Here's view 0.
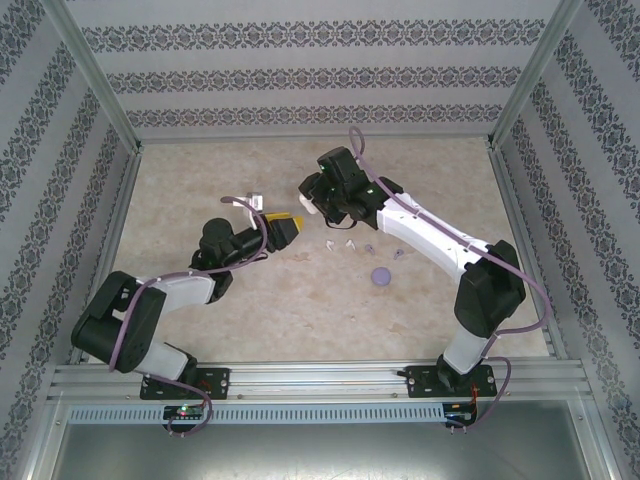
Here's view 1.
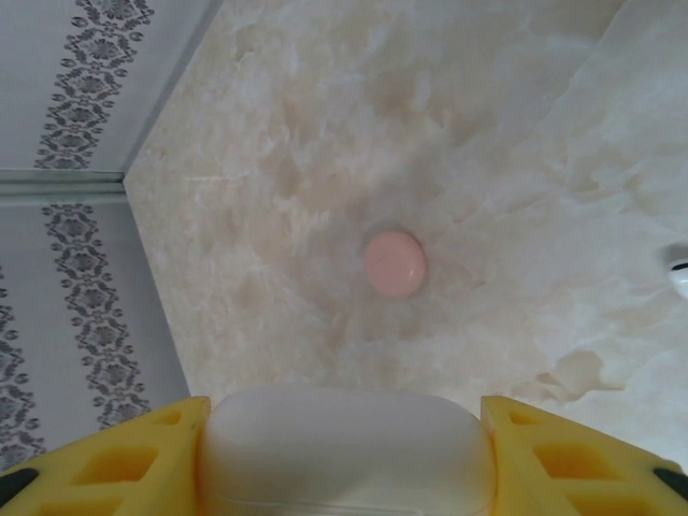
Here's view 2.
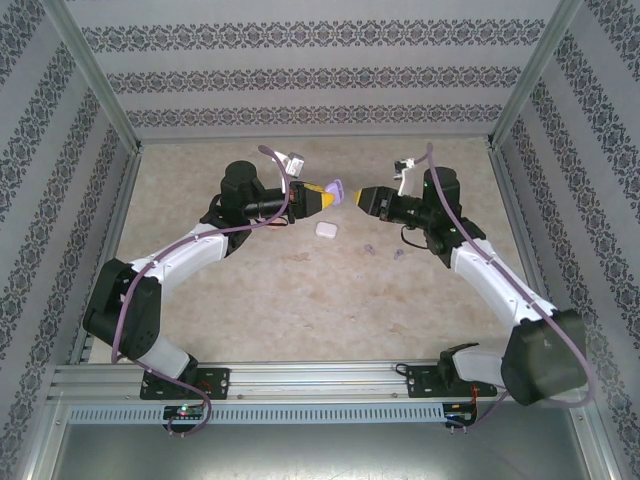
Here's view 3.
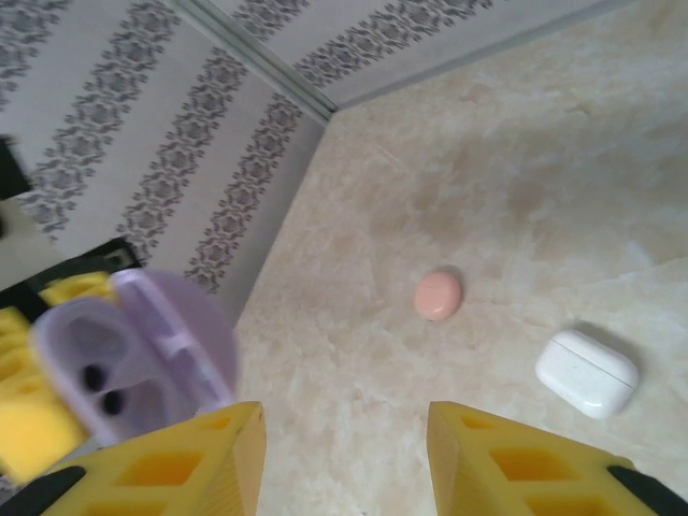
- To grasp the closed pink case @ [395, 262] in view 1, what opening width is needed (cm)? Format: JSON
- {"answer_cm": 4.7}
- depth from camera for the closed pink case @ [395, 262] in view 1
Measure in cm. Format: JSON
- {"answer_cm": 29.9}
